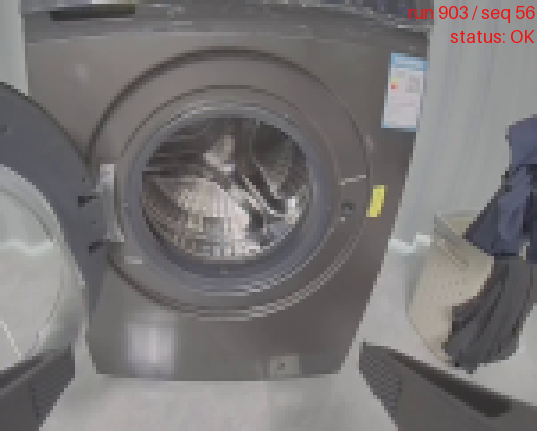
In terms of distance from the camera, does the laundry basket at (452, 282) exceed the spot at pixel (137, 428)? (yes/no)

Yes

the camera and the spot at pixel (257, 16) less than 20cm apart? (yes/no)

No

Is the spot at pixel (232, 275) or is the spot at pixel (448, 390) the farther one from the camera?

The spot at pixel (232, 275)

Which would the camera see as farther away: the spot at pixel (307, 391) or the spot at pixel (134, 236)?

The spot at pixel (307, 391)

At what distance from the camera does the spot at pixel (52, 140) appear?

28.7cm

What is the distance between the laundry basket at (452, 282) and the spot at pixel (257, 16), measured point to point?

76.0cm

